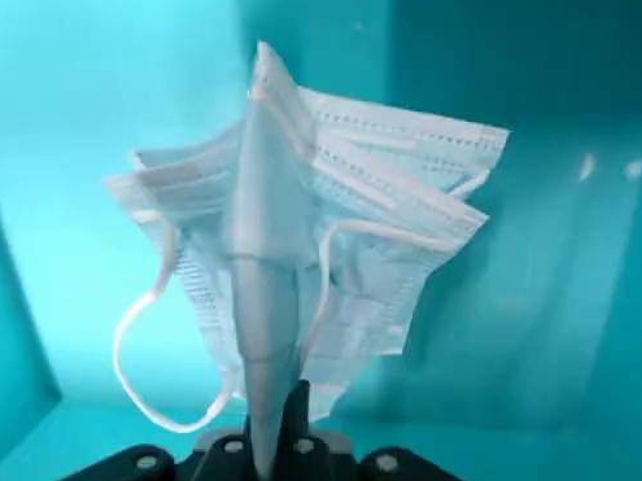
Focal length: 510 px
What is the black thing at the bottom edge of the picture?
Part of a gripper
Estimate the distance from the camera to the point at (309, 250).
approximately 13.7 centimetres
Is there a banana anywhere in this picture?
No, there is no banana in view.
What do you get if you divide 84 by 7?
84 divided by 7 is 12.
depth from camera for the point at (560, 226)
approximately 21.2 centimetres
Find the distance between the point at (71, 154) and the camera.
approximately 22.2 centimetres
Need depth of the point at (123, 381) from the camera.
approximately 27.3 centimetres
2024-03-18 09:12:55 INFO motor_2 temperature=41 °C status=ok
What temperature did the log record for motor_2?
41 °C
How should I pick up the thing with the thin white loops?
Gently, by its ear loops
